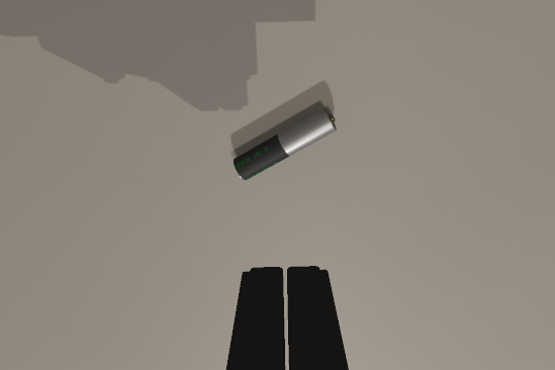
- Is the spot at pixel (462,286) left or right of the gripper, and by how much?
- 4 inches right
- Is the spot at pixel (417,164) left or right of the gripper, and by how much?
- 2 inches right
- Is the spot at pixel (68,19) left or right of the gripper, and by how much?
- 3 inches left
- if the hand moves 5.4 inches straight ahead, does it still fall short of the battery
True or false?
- false
